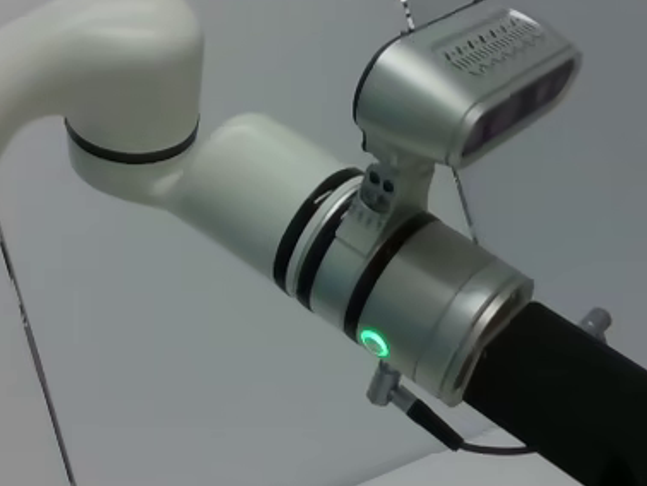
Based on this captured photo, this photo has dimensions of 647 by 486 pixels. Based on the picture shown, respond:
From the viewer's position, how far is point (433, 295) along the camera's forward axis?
15.19 inches

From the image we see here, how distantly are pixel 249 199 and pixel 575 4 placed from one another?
16.51 inches

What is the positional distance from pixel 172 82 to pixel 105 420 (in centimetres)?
47.6

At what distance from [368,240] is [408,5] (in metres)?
0.587

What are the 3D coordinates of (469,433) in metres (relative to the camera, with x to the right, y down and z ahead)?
(0.131, 0.171, 0.935)

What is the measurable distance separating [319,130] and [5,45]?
0.520m

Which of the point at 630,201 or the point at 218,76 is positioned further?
the point at 218,76

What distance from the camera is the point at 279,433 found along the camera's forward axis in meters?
0.875

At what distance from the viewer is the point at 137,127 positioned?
1.366 feet

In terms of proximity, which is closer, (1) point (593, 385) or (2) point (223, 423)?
(1) point (593, 385)

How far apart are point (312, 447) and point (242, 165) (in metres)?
0.507

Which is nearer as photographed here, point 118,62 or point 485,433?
point 118,62

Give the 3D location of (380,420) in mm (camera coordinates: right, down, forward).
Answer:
(50, 154, 908)

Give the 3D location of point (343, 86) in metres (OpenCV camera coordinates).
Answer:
(0.017, -0.139, 0.915)

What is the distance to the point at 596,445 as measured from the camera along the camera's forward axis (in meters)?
0.371

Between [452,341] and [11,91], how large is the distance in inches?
7.58

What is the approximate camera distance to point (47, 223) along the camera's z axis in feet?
2.688

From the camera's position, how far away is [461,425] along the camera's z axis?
3.063 feet

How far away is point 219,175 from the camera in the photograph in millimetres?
424

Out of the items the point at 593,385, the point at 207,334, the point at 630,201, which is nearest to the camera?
the point at 593,385

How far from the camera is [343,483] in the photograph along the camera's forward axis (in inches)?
35.08

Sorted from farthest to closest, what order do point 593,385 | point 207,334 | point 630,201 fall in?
point 207,334, point 630,201, point 593,385

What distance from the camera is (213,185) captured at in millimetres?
425
